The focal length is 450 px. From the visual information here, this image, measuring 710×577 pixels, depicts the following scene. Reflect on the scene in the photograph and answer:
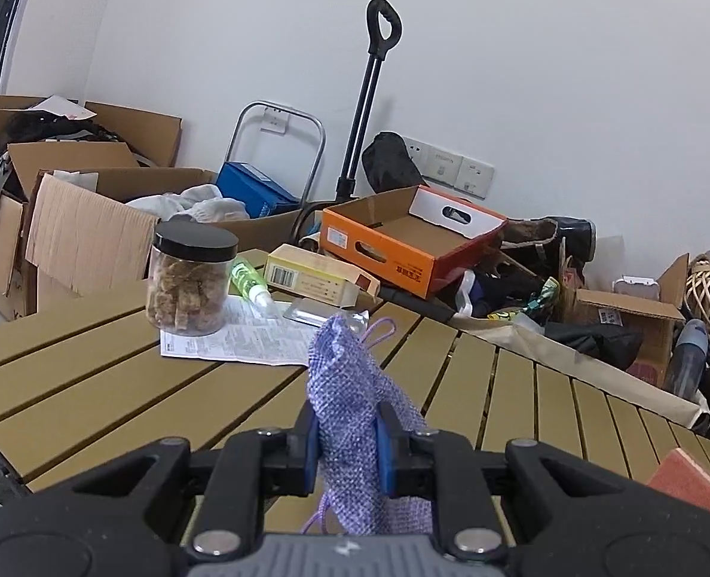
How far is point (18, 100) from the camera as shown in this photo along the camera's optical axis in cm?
117.3

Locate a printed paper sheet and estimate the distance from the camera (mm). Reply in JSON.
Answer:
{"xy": [238, 335], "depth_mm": 442}

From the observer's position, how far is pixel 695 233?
928 mm

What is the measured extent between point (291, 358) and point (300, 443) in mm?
337

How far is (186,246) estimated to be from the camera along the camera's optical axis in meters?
0.388

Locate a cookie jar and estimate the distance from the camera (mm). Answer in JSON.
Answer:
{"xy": [189, 285], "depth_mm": 407}

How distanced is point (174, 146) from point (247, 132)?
0.282m

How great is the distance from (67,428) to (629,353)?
2.389 feet

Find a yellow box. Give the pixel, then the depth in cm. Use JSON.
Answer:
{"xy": [314, 278], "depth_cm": 57.3}

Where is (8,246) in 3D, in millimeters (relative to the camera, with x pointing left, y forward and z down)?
(909, 912, -120)

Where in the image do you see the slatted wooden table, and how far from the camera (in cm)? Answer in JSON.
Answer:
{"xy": [100, 381], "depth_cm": 30.7}

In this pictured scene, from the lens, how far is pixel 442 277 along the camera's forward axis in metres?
0.706

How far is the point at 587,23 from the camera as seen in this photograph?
2.989 ft

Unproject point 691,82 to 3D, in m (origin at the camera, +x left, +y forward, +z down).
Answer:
(-0.901, 0.846, -0.559)

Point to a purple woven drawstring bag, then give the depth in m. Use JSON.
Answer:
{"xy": [352, 381], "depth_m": 0.130}

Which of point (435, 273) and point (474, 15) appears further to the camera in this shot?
point (474, 15)

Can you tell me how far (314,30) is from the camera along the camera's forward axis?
1148 millimetres

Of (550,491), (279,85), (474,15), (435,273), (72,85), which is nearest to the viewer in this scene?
(550,491)

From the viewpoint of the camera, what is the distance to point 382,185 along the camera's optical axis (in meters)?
1.069

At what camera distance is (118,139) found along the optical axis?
1358mm

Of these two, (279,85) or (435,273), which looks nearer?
(435,273)

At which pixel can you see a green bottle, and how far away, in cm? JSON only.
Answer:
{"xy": [247, 275], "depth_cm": 53.2}

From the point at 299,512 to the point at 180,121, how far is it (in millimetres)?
1392
